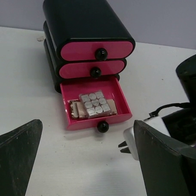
For the fingertips to be even with the bottom drawer at [71, 122], the arm must advance 0.151 m.
To line up with the small grey square palette at [95, 104], the gripper must shift right.
The gripper's remaining advance to be level with the small grey square palette at [95, 104] is 0.194 m.
Centering the tool tip on the bottom drawer at [71, 122] calls for a sideways translation of 0.049 m to the left.
